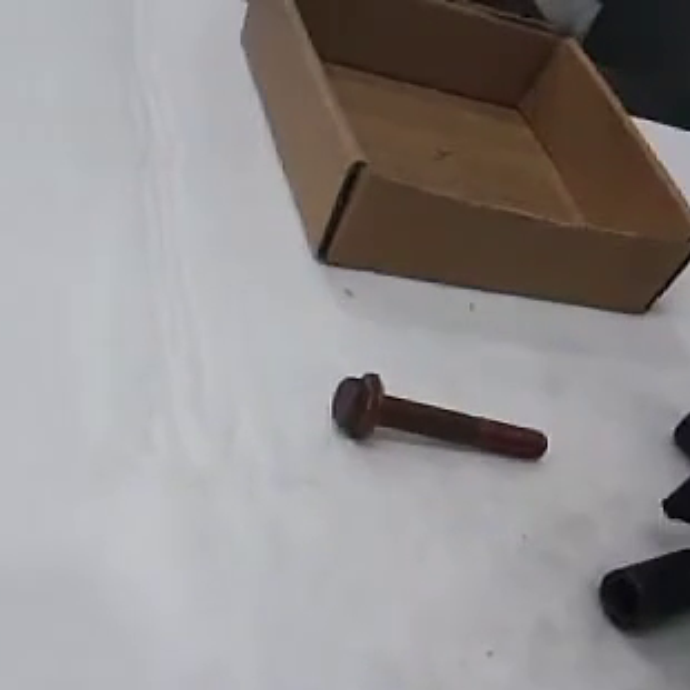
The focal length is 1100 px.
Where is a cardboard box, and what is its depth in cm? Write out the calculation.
Position in the image: (455, 143)
Opposite edges: (266, 111), (670, 179)
Span in pixels = √((670 − 266)² + (179 − 111)²) = 410 px
Physical span ≈ 16.6 cm
Distance = focal length × physical span ÷ span in pixels = 1100 × 16.6 ÷ 410 = 44.5 cm
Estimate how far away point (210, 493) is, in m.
0.296
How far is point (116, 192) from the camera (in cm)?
37.1
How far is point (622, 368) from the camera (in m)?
0.419
